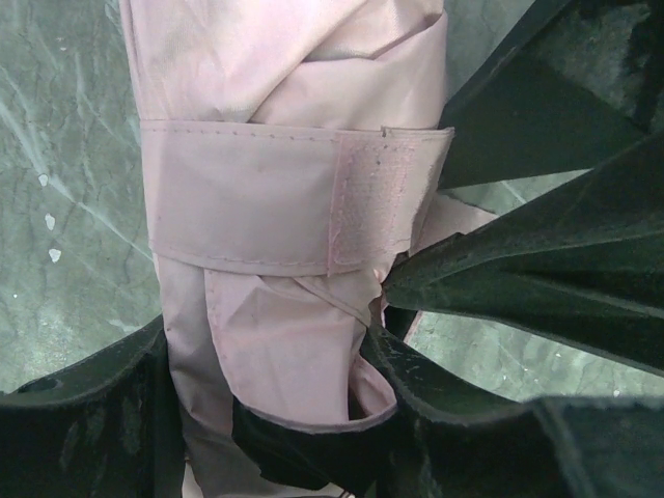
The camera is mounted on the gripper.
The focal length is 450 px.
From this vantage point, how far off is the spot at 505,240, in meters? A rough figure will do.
roughly 0.09 m

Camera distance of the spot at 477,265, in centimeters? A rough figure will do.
roughly 10 cm

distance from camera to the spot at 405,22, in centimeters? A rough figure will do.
roughly 8 cm

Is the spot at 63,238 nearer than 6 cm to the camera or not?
no

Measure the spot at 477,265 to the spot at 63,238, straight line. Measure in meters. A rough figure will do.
roughly 0.12 m

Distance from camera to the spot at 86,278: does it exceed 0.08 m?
yes

